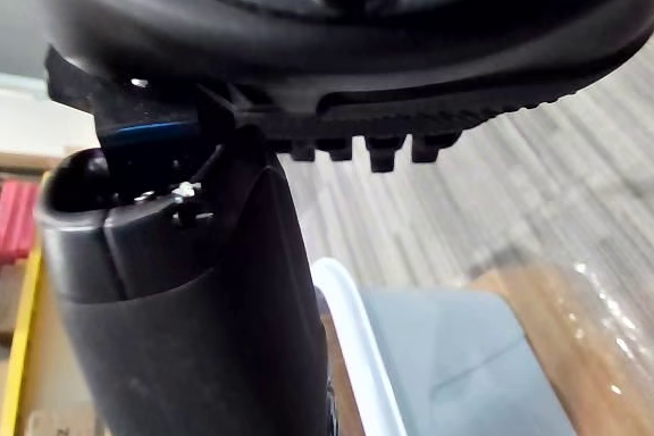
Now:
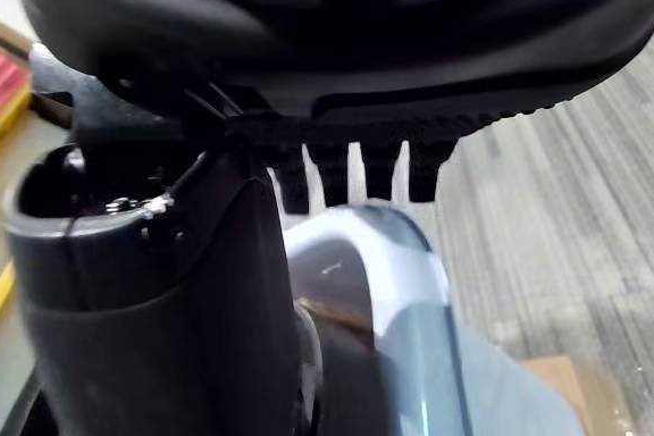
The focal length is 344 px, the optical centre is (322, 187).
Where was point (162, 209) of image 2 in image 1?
moved
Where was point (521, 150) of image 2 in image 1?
hidden
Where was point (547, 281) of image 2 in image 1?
[496, 209]
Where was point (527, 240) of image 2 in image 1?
[476, 184]
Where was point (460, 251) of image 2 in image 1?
[437, 206]
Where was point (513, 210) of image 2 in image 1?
[462, 164]
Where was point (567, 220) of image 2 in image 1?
[497, 162]
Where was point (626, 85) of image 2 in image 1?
hidden
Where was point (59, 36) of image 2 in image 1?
on the gripper
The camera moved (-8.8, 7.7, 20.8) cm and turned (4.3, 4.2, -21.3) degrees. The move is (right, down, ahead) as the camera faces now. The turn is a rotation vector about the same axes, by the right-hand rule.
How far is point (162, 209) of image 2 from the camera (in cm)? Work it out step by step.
In image 1: it moved, so can't triangulate
Depth ≈ 4.7 cm
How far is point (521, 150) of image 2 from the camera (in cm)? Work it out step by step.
In image 1: hidden, so can't triangulate
Depth ≈ 64.6 cm
